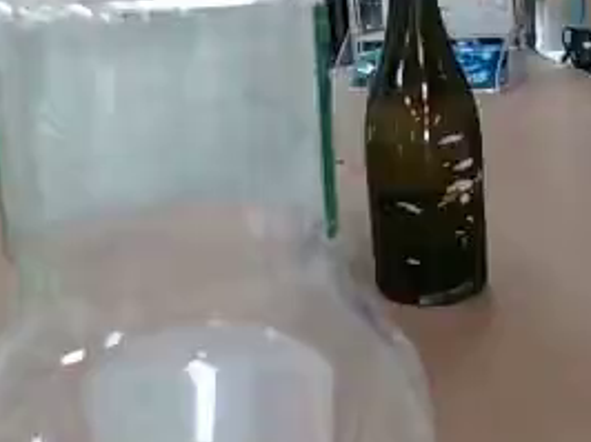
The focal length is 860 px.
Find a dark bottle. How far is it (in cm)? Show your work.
Location: (423, 118)
Opposite edges: (369, 96), (471, 92)
Size in the image = √((471 − 369)² + (96 − 92)²) = 102 px
True size ≈ 7.2 cm
Depth = focal length × true size ÷ size in the image = 860 × 7.2 ÷ 102 = 60.7 cm
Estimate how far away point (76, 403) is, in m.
0.107
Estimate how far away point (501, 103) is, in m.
1.268
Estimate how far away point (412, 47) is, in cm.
59.9
